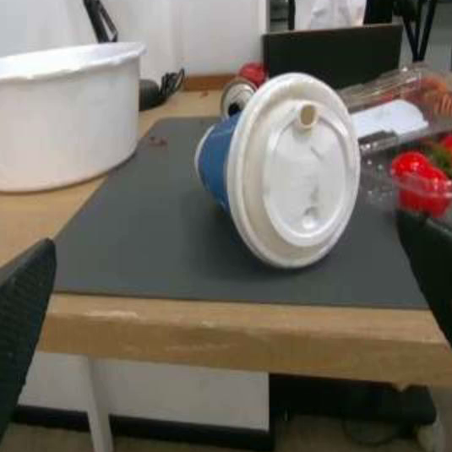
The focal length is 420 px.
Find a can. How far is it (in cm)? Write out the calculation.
Position in the image: (278, 162)
Edges: (231, 215), (353, 127)
Size in pixels = sqrt((353 - 231)^2 + (215 - 127)^2) = 150 px
Real size ≈ 8.7 cm
Distance = focal length * real size / size in pixels = 420 * 8.7 / 150 = 24.4 cm
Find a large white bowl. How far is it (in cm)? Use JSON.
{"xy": [44, 120], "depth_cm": 38.1}
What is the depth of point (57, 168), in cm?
40.4
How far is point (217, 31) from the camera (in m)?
0.78
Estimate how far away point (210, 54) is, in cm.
79.0
